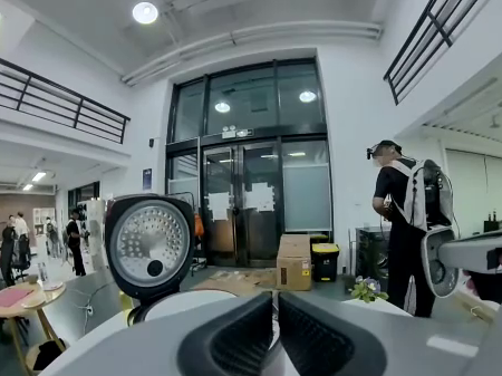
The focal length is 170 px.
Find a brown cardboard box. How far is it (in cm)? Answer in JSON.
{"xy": [295, 253], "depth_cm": 241.1}
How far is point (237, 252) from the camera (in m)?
3.271
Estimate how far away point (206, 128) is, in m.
3.399
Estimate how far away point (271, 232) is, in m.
3.164
